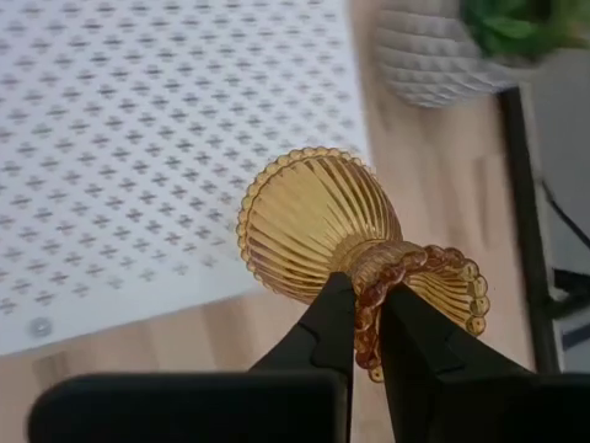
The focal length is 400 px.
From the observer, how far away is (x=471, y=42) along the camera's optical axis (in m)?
0.281

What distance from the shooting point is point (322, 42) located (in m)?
0.239

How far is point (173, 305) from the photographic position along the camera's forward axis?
222mm

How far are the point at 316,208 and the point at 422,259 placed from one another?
0.133 ft

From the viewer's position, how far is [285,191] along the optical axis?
0.436 feet

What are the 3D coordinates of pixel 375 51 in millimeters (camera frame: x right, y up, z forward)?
(80, 169, 391)

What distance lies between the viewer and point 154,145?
217 millimetres

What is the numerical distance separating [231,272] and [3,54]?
15.1 centimetres

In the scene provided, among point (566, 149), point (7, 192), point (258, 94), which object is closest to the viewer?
point (7, 192)

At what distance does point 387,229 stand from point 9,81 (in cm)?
19.3

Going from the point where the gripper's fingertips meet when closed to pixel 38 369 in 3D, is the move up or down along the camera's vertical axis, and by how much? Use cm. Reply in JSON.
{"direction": "down", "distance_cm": 9.9}

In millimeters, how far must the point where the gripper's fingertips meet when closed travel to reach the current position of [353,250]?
15

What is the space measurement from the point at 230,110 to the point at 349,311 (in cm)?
17.5

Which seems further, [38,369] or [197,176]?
[38,369]

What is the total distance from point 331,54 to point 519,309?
386 millimetres

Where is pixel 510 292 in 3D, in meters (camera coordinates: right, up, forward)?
(0.256, -0.084, 0.452)

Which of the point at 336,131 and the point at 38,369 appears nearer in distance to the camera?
the point at 336,131

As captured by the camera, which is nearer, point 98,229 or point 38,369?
point 98,229

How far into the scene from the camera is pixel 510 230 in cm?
45.0

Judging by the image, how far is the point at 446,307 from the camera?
0.362 feet

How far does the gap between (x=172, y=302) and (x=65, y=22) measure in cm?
15.0

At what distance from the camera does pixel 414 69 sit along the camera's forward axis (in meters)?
0.344

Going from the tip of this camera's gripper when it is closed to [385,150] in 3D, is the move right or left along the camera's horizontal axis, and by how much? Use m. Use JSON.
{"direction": "right", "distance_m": 0.074}

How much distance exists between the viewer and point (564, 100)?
1.471m

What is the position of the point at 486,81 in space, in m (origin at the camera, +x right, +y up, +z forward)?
(0.154, 0.112, 0.309)

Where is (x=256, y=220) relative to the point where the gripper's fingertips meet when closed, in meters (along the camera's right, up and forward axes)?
(-0.032, 0.019, 0.026)

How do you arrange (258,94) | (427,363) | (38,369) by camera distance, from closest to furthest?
(427,363) → (258,94) → (38,369)
